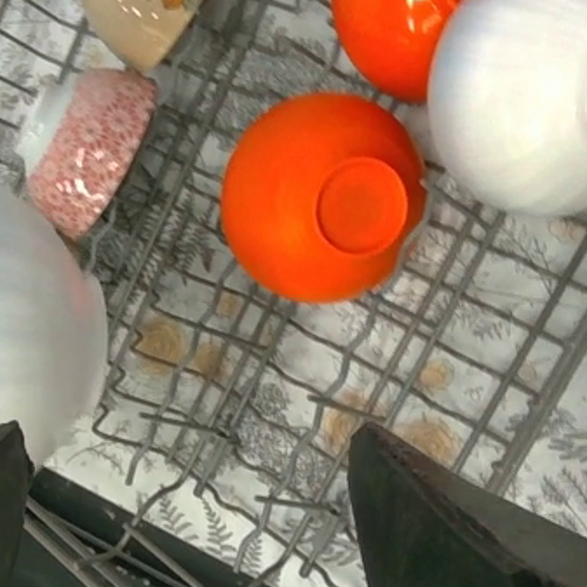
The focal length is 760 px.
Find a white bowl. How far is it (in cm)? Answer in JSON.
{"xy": [570, 58], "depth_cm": 29.0}
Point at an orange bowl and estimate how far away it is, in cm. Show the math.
Position in the image: (323, 197)
Edges: (274, 291), (369, 101)
Apparent span = √((369 - 274)² + (291 - 101)²) = 212 px
Actual span ≈ 10.6 cm
Depth = focal length × actual span / apparent span = 760 × 10.6 / 212 = 38.0 cm
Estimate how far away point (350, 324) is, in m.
0.44
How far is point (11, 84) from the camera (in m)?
0.58
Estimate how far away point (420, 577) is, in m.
0.10
